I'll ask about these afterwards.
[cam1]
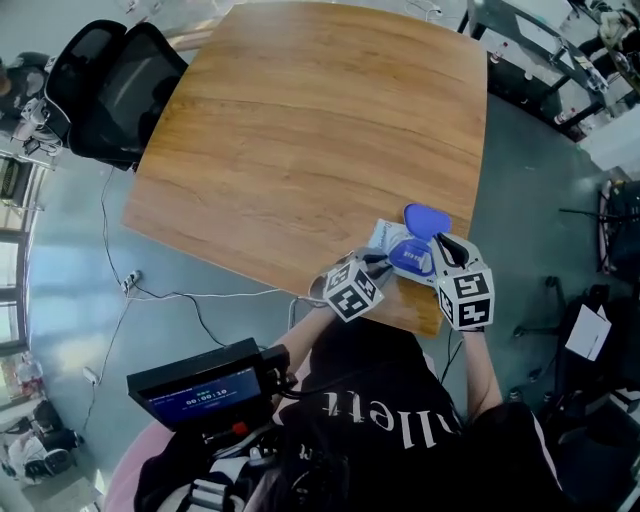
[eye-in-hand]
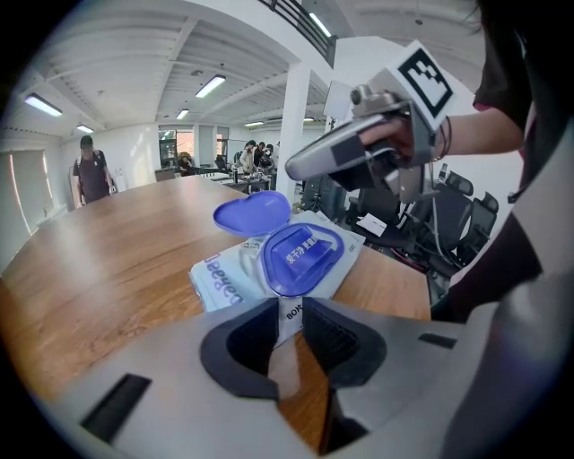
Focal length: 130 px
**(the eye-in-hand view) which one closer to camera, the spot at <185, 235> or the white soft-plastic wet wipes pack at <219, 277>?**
the white soft-plastic wet wipes pack at <219, 277>

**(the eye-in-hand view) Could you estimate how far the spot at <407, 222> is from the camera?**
104.1 centimetres

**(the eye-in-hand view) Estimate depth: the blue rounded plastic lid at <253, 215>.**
18.0 centimetres

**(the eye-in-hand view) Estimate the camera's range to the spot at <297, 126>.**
168.4 centimetres

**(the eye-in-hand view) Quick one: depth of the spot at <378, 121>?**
8.9 centimetres

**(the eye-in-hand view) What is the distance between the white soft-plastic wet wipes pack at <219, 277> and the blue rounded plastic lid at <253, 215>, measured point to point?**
9.4 centimetres

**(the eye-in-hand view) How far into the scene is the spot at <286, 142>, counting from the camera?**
178.3 centimetres

